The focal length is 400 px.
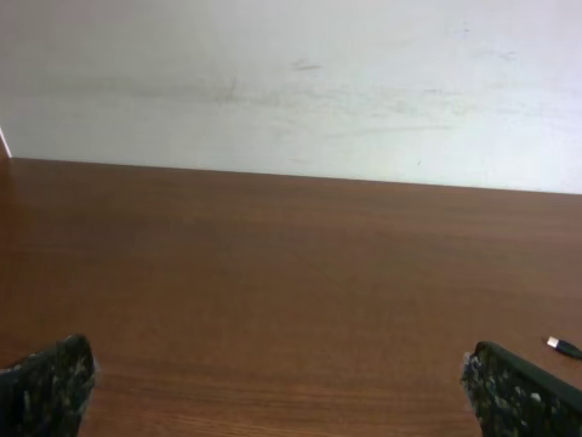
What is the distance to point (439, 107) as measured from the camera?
0.576m

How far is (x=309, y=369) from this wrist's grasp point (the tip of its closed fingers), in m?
0.250

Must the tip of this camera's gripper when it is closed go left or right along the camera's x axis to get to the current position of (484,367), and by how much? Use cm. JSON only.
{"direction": "right", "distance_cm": 4.6}

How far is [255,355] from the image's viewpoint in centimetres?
33.8

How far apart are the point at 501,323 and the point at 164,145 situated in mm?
541

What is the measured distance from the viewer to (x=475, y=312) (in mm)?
389

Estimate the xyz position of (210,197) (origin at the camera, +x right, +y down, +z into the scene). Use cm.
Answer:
(-11.8, -3.1, 57.7)

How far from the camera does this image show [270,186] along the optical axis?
2.013ft

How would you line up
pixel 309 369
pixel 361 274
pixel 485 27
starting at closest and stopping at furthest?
pixel 309 369
pixel 361 274
pixel 485 27

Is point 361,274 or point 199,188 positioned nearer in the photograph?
point 361,274

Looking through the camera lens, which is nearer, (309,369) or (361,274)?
(309,369)

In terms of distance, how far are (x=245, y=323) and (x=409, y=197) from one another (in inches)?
13.43

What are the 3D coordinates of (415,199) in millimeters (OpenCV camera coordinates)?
(186, -28, 591)

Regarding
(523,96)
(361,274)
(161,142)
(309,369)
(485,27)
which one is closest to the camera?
(309,369)

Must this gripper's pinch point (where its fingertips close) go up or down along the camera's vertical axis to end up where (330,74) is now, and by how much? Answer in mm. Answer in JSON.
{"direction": "up", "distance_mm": 241}

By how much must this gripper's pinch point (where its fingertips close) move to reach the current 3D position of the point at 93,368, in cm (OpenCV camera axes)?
(-4.7, 0.3, 0.1)

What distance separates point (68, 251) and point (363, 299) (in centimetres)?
33.9

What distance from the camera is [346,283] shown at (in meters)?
0.422

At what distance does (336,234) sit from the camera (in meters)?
0.503

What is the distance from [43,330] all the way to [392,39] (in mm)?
534

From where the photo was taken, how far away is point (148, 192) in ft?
1.924

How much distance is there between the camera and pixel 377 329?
366 mm

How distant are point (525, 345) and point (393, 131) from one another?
35.3 centimetres

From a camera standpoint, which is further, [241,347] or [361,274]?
[361,274]

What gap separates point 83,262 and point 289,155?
34.0 cm

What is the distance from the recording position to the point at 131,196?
0.574 m

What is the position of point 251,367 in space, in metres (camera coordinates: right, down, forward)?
(-0.033, 0.124, 0.327)
